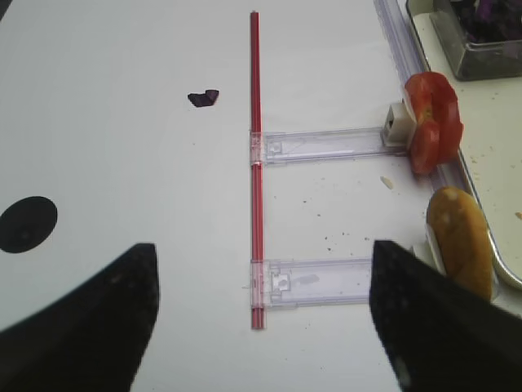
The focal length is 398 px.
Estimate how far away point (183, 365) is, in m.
0.304
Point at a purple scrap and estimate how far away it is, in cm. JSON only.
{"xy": [204, 98], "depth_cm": 45.4}
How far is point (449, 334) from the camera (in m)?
0.075
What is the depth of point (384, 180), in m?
0.375
